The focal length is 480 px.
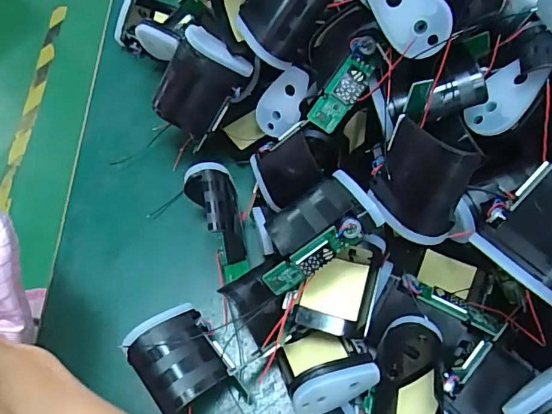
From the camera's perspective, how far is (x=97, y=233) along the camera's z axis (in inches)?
9.91

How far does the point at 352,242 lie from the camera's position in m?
0.19

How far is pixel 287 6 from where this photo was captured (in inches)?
8.07

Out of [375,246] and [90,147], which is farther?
[90,147]

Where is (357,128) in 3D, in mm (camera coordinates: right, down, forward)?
(41, -39, 240)

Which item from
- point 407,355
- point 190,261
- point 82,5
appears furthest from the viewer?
point 82,5

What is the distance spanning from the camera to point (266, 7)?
0.702 feet

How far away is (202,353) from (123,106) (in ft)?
0.55

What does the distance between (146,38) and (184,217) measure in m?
0.11

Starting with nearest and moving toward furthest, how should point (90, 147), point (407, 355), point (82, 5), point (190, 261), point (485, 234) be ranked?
1. point (485, 234)
2. point (407, 355)
3. point (190, 261)
4. point (90, 147)
5. point (82, 5)

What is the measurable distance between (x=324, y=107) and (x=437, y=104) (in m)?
0.04

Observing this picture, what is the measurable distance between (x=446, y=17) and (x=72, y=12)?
5.015 ft

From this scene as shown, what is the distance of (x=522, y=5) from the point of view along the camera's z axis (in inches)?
7.99

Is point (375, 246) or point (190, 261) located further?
point (190, 261)

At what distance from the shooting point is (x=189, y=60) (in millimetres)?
225

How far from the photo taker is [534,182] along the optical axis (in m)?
0.17

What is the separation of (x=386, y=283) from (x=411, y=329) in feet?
0.07

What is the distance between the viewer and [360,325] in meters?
0.20

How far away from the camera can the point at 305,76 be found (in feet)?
0.75

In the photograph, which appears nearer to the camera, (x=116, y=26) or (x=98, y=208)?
(x=98, y=208)

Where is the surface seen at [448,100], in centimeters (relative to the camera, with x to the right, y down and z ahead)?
(6.9, -4.2, 19.1)

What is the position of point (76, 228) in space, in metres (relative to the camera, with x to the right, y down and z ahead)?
(-0.106, 0.012, 0.253)

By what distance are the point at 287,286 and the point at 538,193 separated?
0.10 meters
